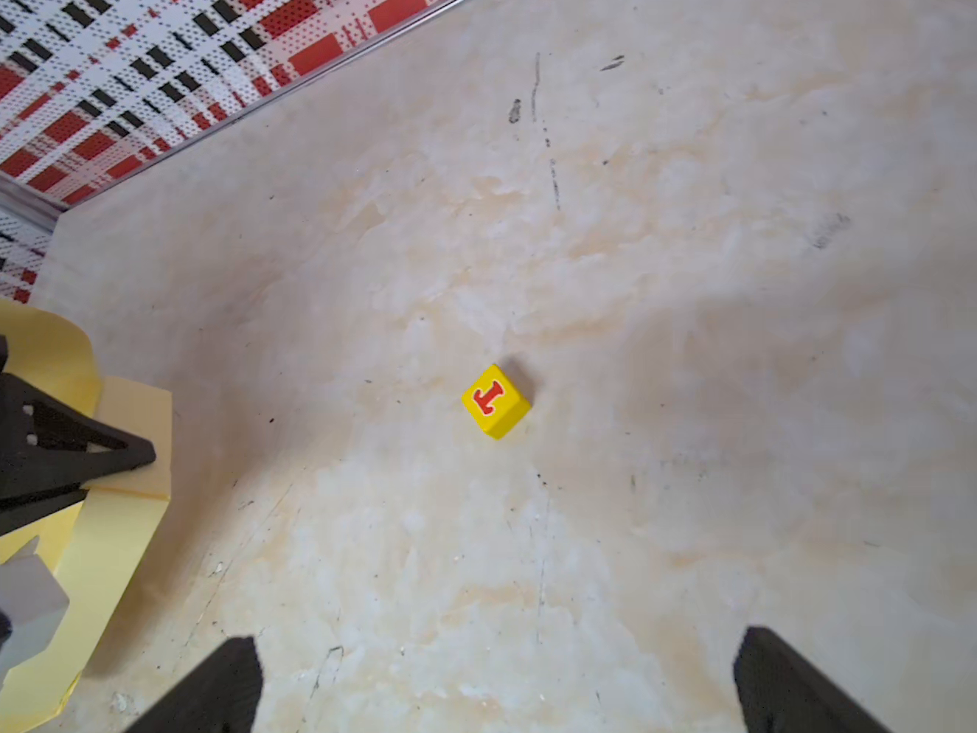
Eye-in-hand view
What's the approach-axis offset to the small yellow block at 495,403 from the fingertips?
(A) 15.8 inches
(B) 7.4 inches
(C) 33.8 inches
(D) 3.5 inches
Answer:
B
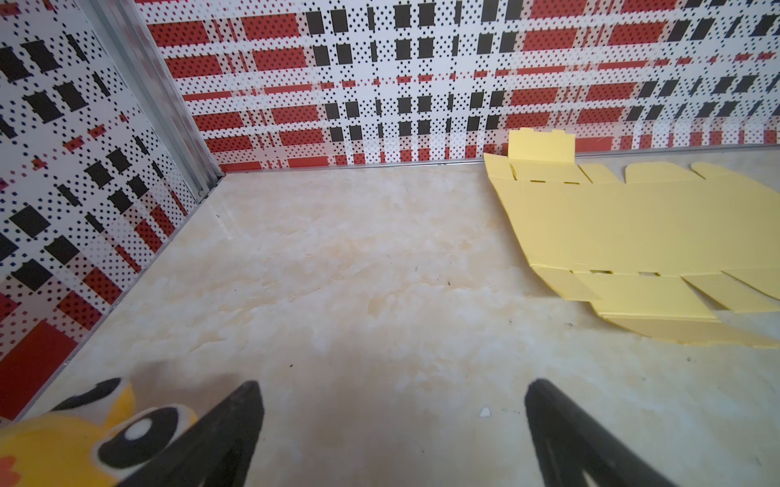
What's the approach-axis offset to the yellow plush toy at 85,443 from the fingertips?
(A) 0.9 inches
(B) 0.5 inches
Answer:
B
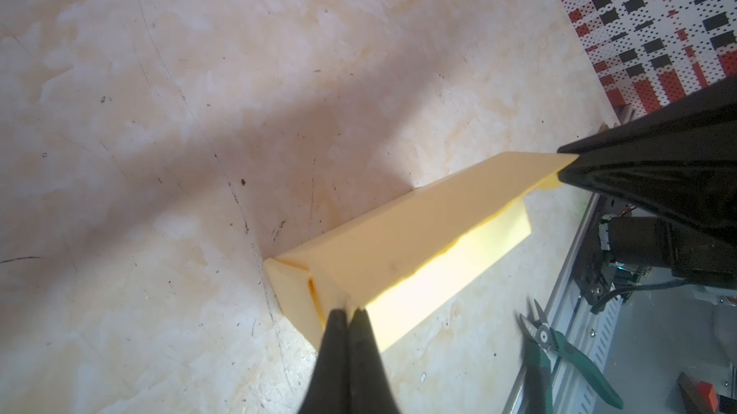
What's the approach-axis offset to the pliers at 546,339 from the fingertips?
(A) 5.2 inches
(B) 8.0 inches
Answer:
A
